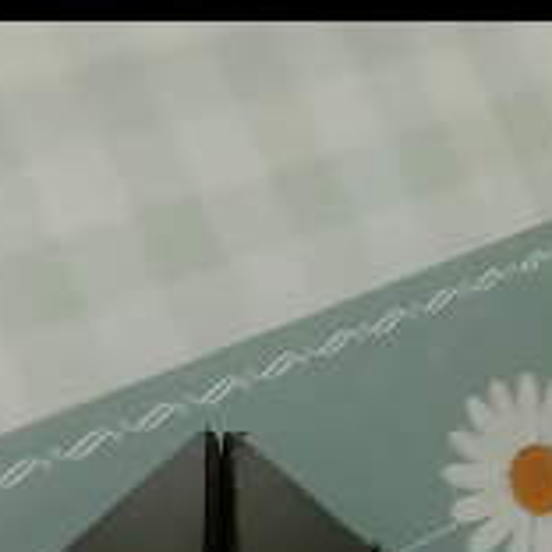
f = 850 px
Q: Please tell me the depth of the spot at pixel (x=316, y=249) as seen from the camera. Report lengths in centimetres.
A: The camera sees the spot at pixel (x=316, y=249) at a depth of 46 cm.
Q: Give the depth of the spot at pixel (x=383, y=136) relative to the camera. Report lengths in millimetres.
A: In camera coordinates, the spot at pixel (x=383, y=136) has a depth of 491 mm.
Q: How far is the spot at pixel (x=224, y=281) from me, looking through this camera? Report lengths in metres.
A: The spot at pixel (x=224, y=281) has a depth from the camera of 0.43 m.
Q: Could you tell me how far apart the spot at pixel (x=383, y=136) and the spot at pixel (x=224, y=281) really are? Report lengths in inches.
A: As the crow flies, the spot at pixel (x=383, y=136) to the spot at pixel (x=224, y=281) is 5 in.
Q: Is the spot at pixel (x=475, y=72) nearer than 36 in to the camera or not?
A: yes
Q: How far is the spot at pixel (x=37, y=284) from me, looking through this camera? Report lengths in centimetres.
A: The depth of the spot at pixel (x=37, y=284) is 39 cm.
